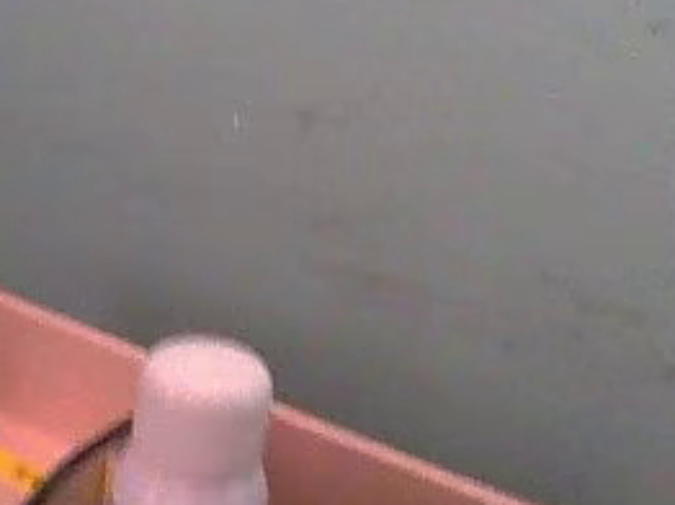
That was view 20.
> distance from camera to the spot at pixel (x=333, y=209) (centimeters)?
42.3
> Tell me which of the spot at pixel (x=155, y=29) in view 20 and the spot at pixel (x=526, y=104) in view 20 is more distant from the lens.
spot at pixel (x=155, y=29) in view 20
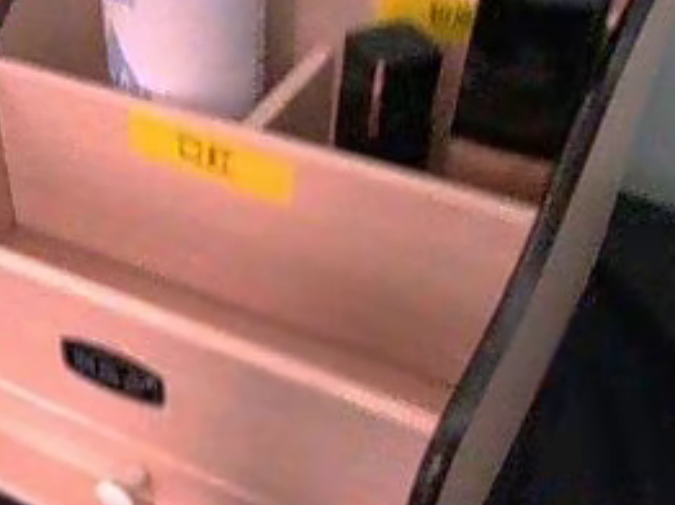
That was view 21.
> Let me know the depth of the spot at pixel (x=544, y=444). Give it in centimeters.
32.0
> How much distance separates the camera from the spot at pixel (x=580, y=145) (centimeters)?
23.8
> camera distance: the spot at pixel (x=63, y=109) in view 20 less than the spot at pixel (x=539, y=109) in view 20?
no
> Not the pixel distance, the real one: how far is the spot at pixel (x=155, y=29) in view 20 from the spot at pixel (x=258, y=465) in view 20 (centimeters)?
23.7
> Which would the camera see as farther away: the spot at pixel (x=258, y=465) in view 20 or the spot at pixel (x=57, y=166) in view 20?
spot at pixel (x=57, y=166) in view 20
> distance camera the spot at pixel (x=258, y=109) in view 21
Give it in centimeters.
28.0
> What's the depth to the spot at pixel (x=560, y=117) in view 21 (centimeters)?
24.9
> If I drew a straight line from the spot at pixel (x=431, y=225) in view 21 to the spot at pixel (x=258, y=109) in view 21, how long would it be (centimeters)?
6.1
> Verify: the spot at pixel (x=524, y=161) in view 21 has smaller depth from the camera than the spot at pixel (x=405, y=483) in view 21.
no
